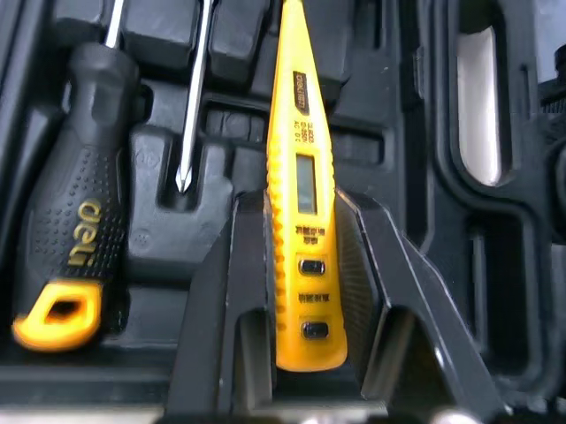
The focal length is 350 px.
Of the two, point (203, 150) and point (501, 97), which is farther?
point (501, 97)

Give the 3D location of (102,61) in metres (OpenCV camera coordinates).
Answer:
(-0.054, -0.044, 0.102)

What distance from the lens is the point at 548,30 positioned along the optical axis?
158 mm

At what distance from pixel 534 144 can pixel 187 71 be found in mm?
143

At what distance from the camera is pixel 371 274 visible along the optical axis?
0.206 feet

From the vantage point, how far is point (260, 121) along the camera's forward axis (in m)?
0.120

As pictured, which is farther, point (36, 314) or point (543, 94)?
point (543, 94)

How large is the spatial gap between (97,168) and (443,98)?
0.129 metres

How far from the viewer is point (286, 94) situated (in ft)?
0.335

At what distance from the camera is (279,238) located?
8.5 cm

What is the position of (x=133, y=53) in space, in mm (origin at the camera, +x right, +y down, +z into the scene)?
(-49, -51, 112)

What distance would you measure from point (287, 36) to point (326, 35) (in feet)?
0.080

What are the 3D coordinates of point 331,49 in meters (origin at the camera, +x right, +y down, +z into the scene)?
(0.018, -0.060, 0.128)

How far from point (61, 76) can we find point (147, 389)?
0.095 meters

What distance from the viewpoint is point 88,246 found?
0.297 feet

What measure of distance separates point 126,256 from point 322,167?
5.9cm

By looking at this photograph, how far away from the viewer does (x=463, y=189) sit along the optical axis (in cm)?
13.4

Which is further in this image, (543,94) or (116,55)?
(543,94)

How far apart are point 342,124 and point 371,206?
5.7 centimetres

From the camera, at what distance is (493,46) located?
0.153m

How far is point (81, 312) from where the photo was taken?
88 mm
